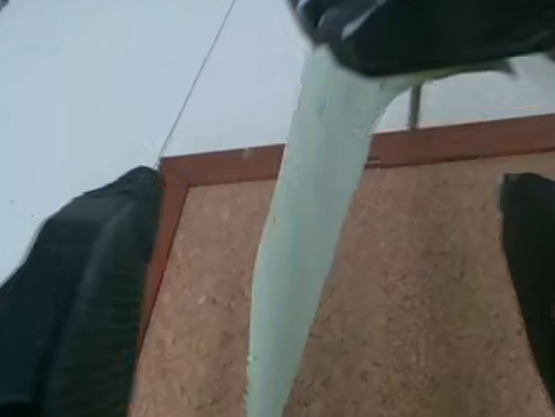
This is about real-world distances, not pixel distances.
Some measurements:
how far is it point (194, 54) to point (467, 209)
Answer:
203 millimeters.
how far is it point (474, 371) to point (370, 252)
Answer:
54 millimeters.
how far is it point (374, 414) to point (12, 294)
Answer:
142 millimeters.
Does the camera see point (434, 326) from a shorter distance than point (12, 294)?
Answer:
No.
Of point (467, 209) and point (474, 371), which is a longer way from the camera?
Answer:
Point (467, 209).
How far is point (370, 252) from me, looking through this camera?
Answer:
227 millimeters.
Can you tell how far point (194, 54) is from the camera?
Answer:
370 millimeters.
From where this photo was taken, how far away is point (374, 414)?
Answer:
190 millimeters.
